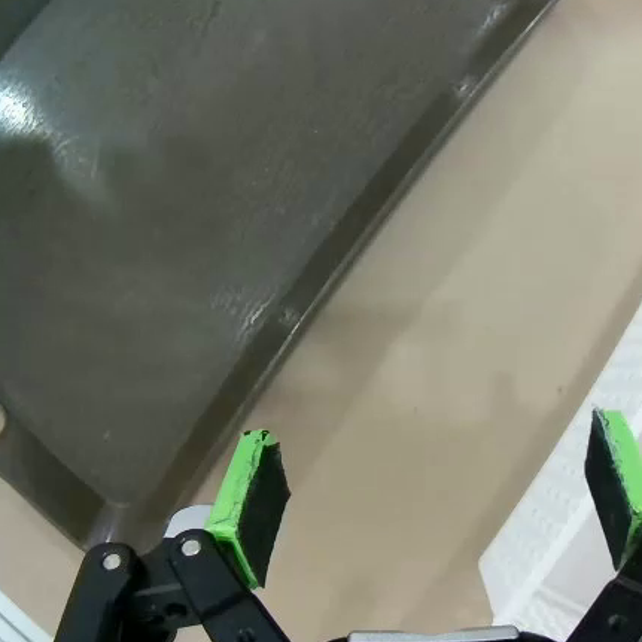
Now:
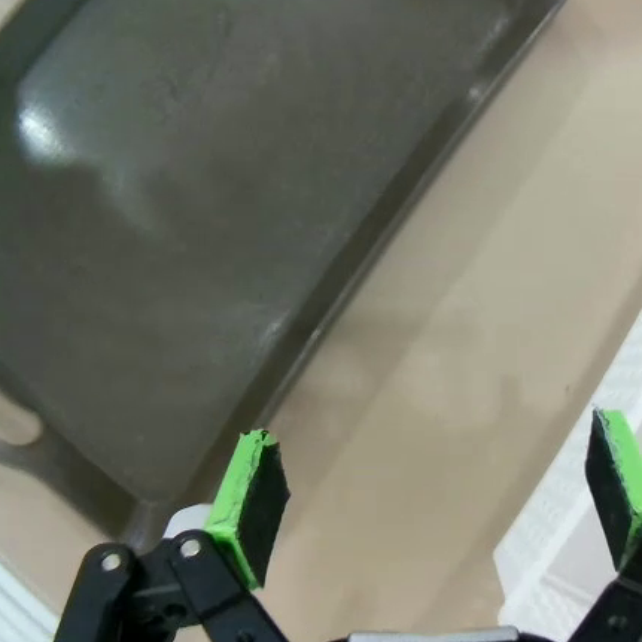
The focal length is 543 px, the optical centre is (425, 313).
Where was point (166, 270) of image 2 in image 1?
[141, 257]
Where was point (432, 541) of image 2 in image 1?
[416, 548]
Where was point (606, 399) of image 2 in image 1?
[603, 402]
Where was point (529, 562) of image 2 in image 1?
[521, 573]
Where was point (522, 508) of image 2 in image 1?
[510, 514]
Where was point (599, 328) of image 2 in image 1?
[594, 327]
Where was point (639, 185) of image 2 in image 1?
[638, 180]
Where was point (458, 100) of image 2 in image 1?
[453, 86]
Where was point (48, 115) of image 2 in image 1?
[28, 94]
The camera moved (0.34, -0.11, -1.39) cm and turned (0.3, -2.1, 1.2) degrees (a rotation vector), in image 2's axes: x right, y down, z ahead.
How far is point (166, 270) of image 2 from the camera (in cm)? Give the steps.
Match in image 1: (141, 257)
Lens distortion: too large to triangulate
Estimated depth ≈ 24.8 cm
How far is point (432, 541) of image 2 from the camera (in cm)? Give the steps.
Match in image 1: (416, 548)
Lens distortion: too large to triangulate
Estimated depth ≈ 25.5 cm
